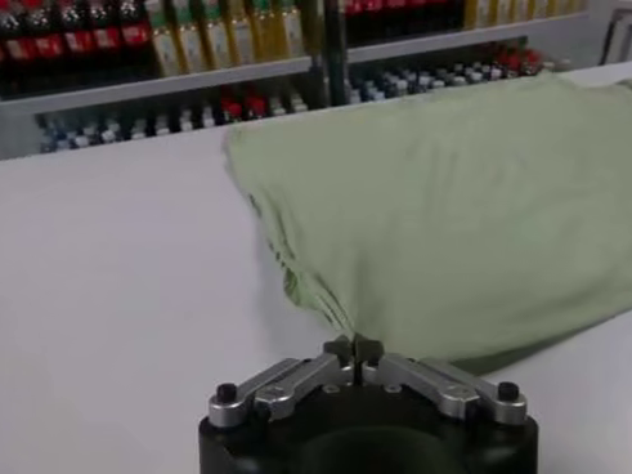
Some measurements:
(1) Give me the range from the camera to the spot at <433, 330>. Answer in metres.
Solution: 0.27 m
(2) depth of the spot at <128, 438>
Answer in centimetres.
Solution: 24 cm
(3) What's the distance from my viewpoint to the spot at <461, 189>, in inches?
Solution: 16 in
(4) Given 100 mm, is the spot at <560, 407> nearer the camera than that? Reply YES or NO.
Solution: NO
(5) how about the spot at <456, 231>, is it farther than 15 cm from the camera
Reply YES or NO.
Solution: YES
